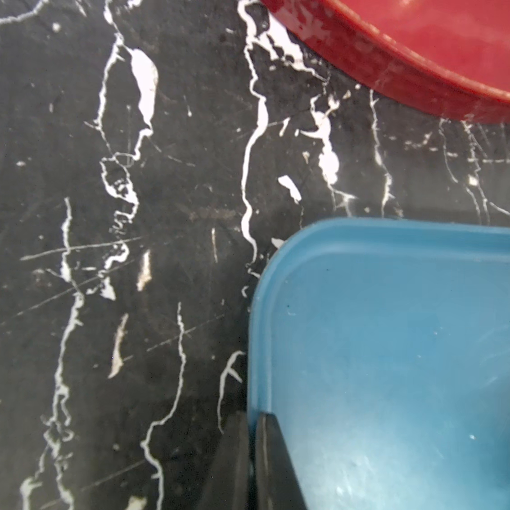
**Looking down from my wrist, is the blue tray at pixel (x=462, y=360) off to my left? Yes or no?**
No.

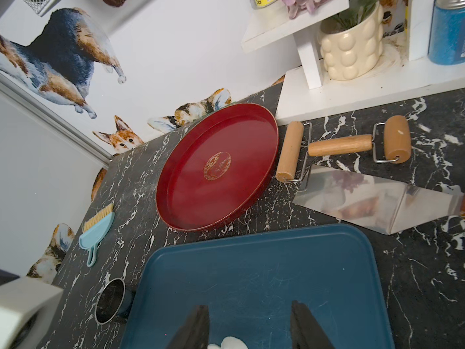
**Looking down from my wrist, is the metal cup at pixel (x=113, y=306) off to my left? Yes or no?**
Yes.

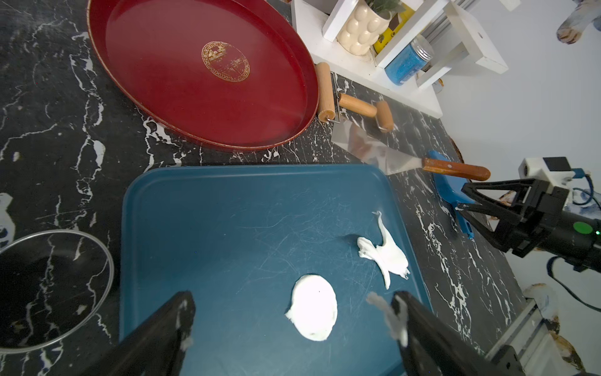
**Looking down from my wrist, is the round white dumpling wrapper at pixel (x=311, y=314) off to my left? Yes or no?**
No.

